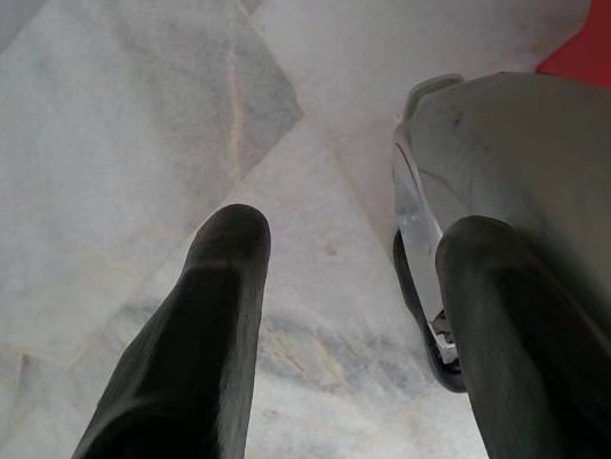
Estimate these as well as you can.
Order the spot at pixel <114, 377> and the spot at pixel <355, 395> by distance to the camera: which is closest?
spot at pixel <114, 377>

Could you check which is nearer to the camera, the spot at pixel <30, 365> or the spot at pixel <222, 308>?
spot at pixel <222, 308>

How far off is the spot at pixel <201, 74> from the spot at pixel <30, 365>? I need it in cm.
42.8

